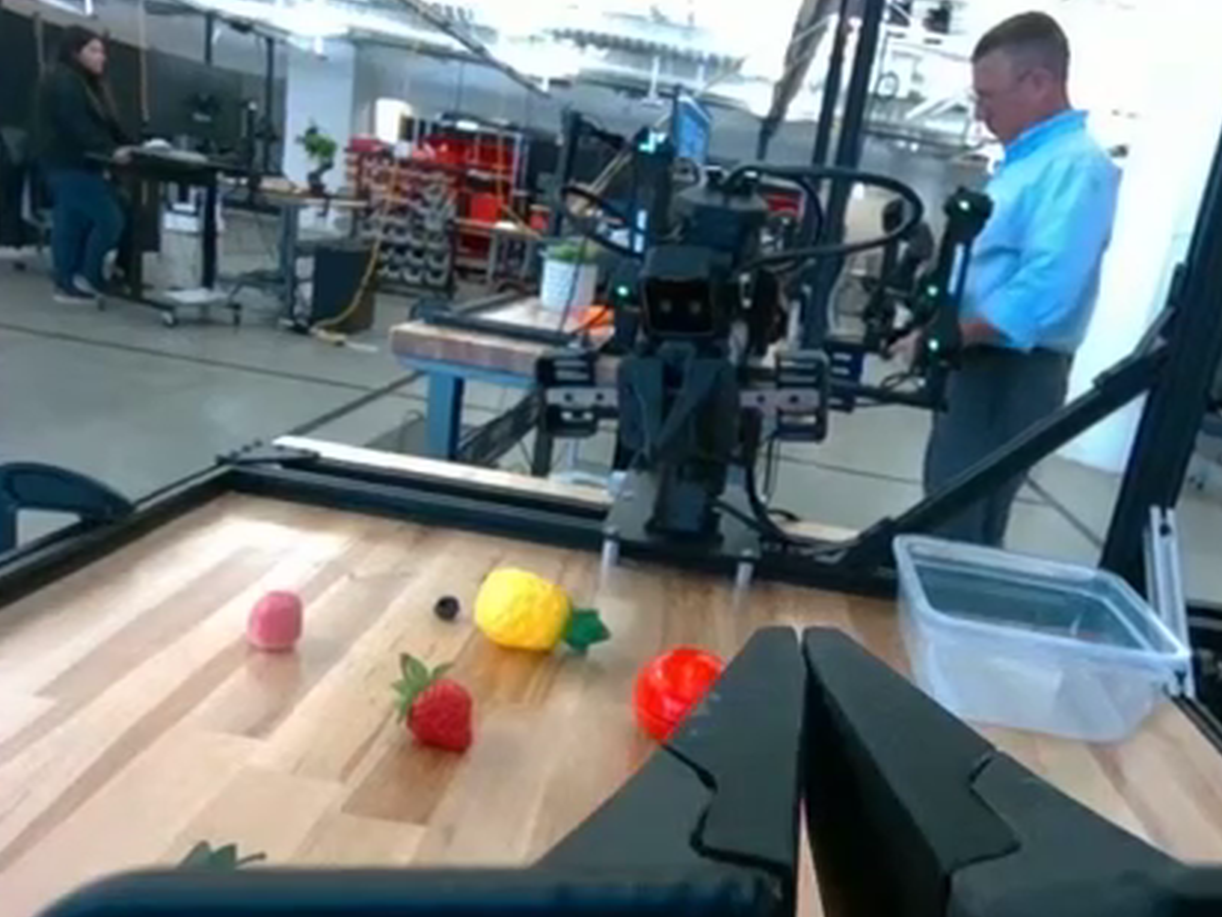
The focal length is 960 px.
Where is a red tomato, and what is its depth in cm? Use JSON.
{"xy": [677, 678], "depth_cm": 49.9}
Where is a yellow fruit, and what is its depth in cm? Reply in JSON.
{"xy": [526, 615], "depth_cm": 57.0}
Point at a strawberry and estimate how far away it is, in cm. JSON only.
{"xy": [434, 704], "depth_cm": 46.7}
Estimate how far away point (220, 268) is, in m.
5.032
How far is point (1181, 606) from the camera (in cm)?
72.1
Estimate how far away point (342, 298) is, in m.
4.805
